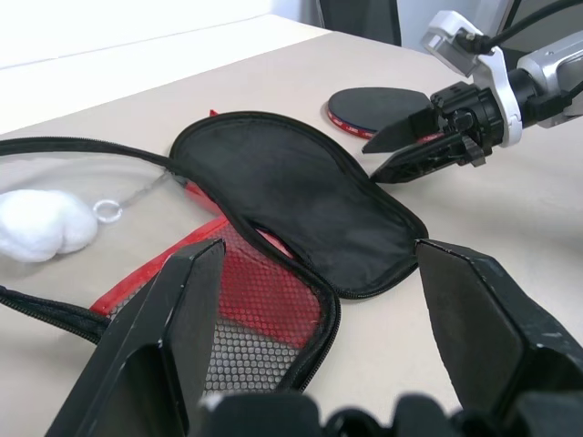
The distance from the camera to the spot at pixel (566, 87) is 26.8 cm.
The spot at pixel (312, 283) is at a depth of 23.8 cm.
In the depth comparison of the spot at pixel (374, 189) and the spot at pixel (371, 344), the closer one is the spot at pixel (371, 344).
The actual distance between the spot at pixel (371, 344) and the spot at pixel (521, 107) is close to 21.7 cm.
The picture puts the spot at pixel (521, 107) at a depth of 27.5 cm.
The spot at pixel (517, 228) sits 32.4 cm from the camera.
The camera sees the spot at pixel (251, 183) at a depth of 33.4 cm.
Going straight from the spot at pixel (566, 87) to the spot at pixel (251, 183) covers 26.3 cm.
